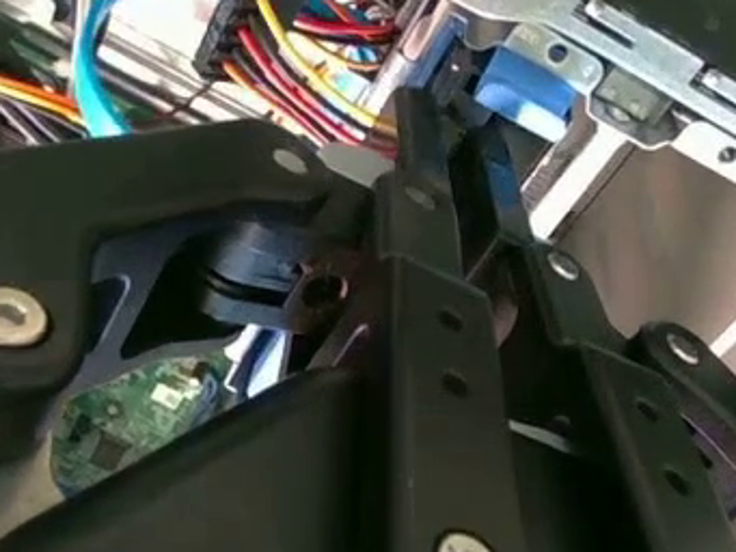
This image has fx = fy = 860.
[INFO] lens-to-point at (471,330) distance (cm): 9.4
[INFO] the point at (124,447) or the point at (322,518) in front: point at (322,518)
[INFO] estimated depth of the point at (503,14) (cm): 12.9
